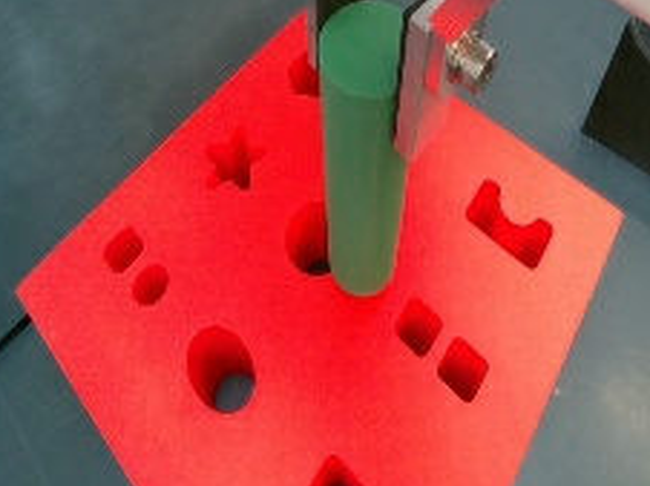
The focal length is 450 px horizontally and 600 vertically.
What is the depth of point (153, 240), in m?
0.24
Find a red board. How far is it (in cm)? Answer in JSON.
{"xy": [424, 398], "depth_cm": 20.1}
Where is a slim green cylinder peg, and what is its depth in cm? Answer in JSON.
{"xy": [360, 47], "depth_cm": 14.0}
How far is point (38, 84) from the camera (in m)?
0.28
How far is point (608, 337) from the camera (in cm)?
26.1
